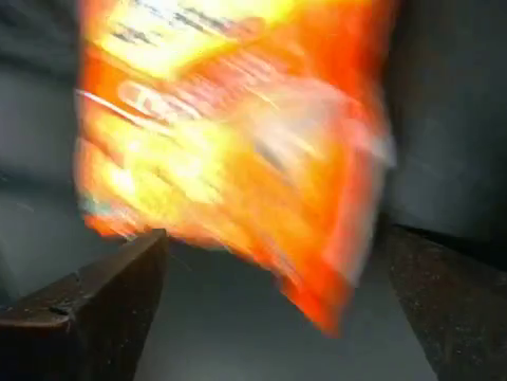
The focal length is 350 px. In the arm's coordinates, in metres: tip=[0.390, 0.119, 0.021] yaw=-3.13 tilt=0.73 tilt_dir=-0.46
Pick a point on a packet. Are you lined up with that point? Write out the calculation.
Packet: pixel (236, 133)
Spot straight below the gripper: (284, 246)
Offset right in the picture ≈ -0.013 m
Offset up in the picture ≈ 0.036 m
Picture right, in the arm's axes = (cos(yaw), sin(yaw)) = (cos(-3.13), sin(-3.13)) = (-1.000, -0.012)
Picture up, in the arm's axes = (-sin(yaw), cos(yaw)) = (0.012, -1.000)
Move = offset right × picture right + offset up × picture up = -0.013 × (-1.000, -0.012) + 0.036 × (0.012, -1.000) = (0.013, -0.036) m
New position = tip + move = (0.390, 0.119) + (0.013, -0.036) = (0.403, 0.083) m
Distance to move = √(0.013² + (-0.036)²) = 0.038 m
Lined up (within 0.02 m)? 0.038 ≥ 0.02, so no
